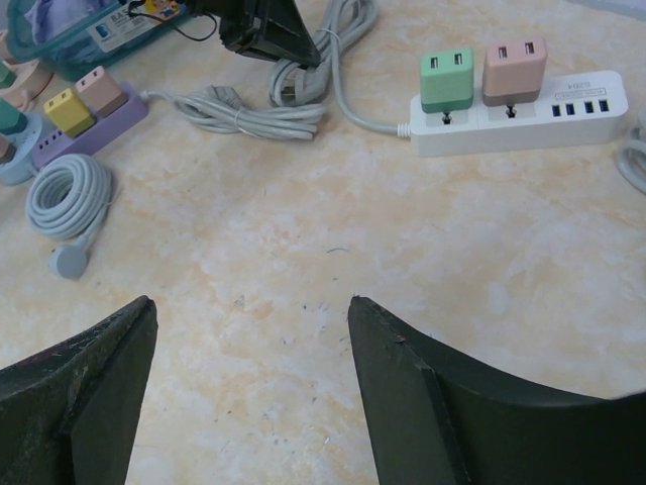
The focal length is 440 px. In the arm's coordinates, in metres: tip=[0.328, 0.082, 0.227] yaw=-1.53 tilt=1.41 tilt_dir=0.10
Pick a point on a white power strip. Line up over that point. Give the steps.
White power strip: at (573, 116)
Spot straight below the gripper: (350, 412)
Error right in the picture ≈ 0.200 m
Error up in the picture ≈ 0.199 m
Picture right, in the arm's axes = (cos(yaw), sin(yaw)) = (cos(-1.53), sin(-1.53)) = (0.041, -0.999)
Picture up, in the arm's axes = (-sin(yaw), cos(yaw)) = (0.999, 0.041)
Move = error right × picture right + error up × picture up = 0.200 × (0.041, -0.999) + 0.199 × (0.999, 0.041) = (0.207, -0.192) m
New position = tip + move = (0.328, 0.082) + (0.207, -0.192) = (0.535, -0.110) m
Distance to move = √(0.207² + (-0.192)²) = 0.282 m
Lined up before the move (within 0.02 m)? 0.282 ≥ 0.02, so no
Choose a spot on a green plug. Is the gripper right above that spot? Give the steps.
Green plug: at (449, 65)
Spot straight below the gripper: (350, 412)
Error right in the picture ≈ 0.117 m
Error up in the picture ≈ 0.244 m
Picture right, in the arm's axes = (cos(yaw), sin(yaw)) = (cos(-1.53), sin(-1.53)) = (0.041, -0.999)
Picture up, in the arm's axes = (-sin(yaw), cos(yaw)) = (0.999, 0.041)
Move = error right × picture right + error up × picture up = 0.117 × (0.041, -0.999) + 0.244 × (0.999, 0.041) = (0.249, -0.107) m
New position = tip + move = (0.328, 0.082) + (0.249, -0.107) = (0.577, -0.025) m
Distance to move = √(0.249² + (-0.107)²) = 0.271 m
Lined up (within 0.02 m)? 0.271 ≥ 0.02, so no
